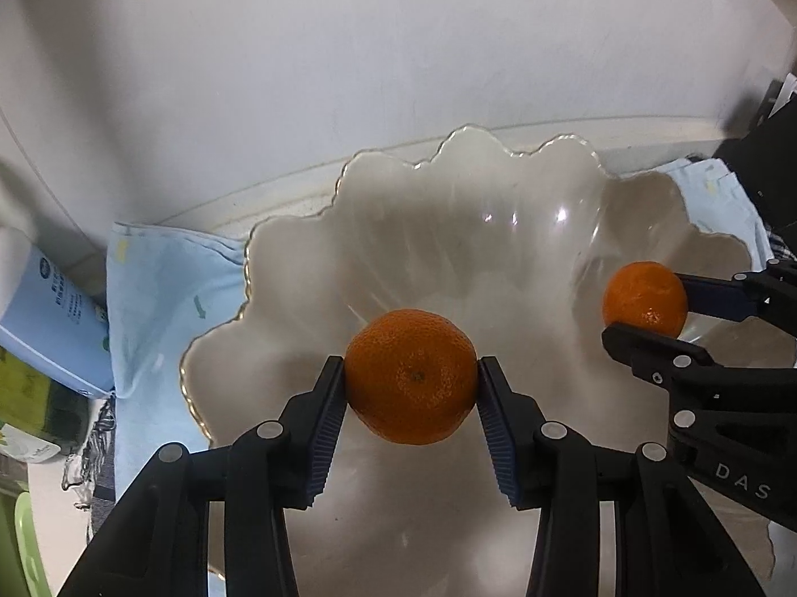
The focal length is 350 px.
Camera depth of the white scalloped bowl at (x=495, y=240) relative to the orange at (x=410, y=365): farther.
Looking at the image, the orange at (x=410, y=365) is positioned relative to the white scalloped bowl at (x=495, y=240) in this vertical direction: down.
